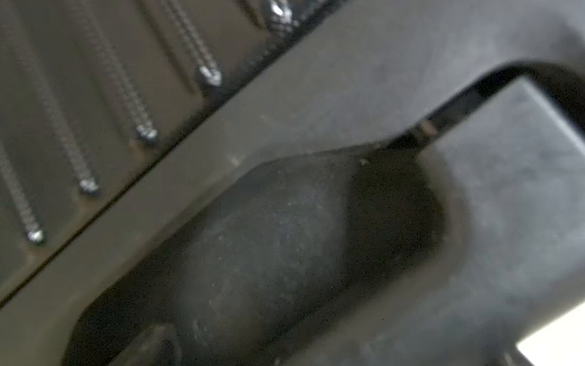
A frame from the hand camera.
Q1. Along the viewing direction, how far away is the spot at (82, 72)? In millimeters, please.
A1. 82

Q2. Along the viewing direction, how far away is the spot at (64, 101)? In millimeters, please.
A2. 85

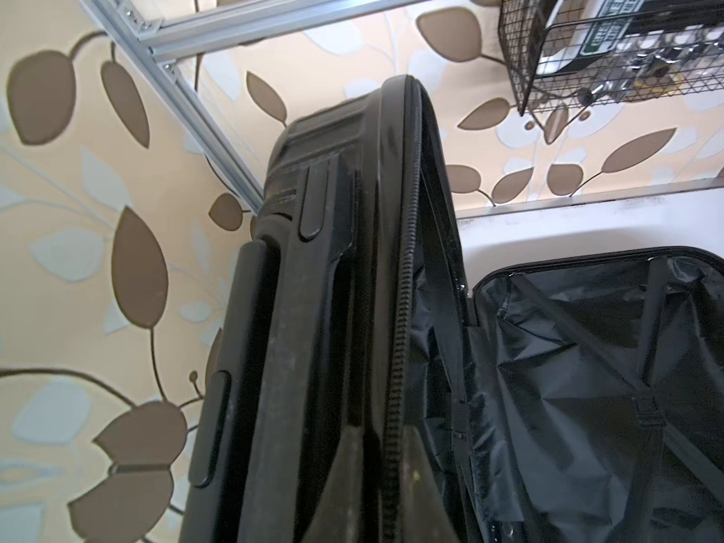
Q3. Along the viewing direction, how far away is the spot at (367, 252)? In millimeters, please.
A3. 109

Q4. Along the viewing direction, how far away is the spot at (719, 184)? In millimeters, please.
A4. 542

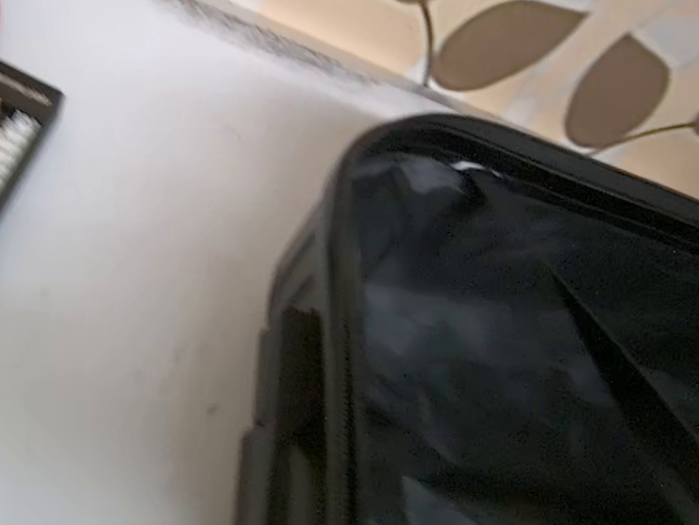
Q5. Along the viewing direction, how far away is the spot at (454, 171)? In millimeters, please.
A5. 311

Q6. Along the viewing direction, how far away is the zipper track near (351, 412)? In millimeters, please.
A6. 204

